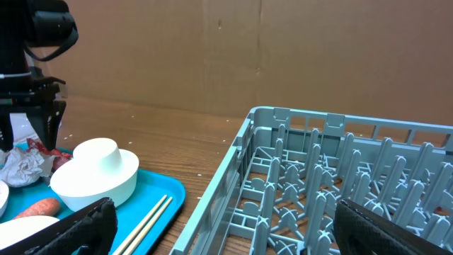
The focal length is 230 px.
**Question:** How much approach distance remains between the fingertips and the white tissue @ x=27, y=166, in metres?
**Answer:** 0.233 m

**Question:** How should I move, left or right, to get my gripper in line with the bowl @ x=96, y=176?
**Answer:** Left

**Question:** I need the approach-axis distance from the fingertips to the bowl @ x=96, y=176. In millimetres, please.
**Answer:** 188 mm

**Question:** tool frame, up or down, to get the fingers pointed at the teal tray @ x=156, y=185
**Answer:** Down

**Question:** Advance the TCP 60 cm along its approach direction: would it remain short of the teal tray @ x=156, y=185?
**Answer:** Nope

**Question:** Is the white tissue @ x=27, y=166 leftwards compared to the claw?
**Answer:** Yep

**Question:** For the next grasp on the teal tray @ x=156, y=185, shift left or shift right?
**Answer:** Left

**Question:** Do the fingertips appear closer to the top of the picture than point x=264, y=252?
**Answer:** Yep

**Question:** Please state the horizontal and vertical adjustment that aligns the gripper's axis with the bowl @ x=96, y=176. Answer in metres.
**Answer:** 0.180 m left, then 0.125 m down

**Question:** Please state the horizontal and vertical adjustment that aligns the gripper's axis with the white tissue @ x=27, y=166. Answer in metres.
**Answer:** 0.321 m left, then 0.141 m down

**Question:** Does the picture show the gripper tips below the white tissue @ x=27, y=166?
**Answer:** Yep

